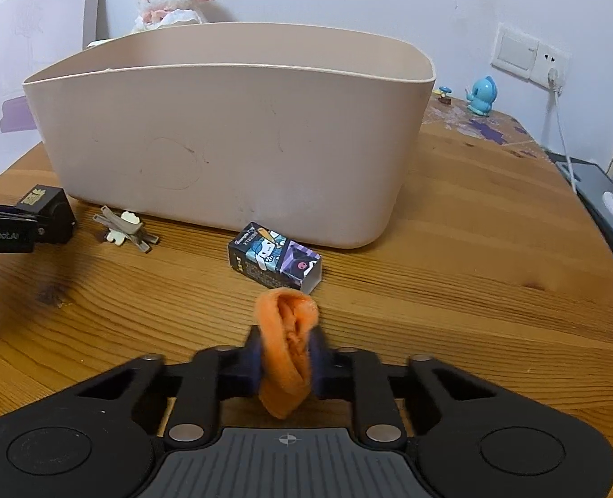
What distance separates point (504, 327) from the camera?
0.185m

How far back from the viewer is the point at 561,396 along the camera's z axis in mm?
147

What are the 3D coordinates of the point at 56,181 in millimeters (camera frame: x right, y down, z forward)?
(-256, -72, 270)

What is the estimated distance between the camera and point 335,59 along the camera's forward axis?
29.5 cm

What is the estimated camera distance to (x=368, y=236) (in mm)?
208

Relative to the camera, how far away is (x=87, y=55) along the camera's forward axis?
23.0 centimetres

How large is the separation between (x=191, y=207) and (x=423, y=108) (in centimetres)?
15.0

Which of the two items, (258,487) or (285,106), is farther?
(285,106)

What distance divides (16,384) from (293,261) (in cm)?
18.2

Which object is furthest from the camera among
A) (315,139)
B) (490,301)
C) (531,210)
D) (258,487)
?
(531,210)

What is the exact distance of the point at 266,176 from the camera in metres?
0.176

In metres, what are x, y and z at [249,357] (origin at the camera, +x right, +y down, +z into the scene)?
(-0.017, 0.034, 0.099)

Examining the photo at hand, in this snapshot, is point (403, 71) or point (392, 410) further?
point (403, 71)

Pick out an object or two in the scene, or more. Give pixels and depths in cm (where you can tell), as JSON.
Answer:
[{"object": "cable", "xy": [553, 82]}, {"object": "small printed carton", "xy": [274, 257], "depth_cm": 18.2}, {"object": "large beige tub", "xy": [236, 132], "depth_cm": 15.7}, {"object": "blue figurine", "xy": [482, 96], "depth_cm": 47.2}]

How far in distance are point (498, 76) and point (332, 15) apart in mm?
331

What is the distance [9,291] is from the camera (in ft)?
0.558

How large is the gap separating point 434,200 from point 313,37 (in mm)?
196

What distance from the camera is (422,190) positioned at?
28.8 cm
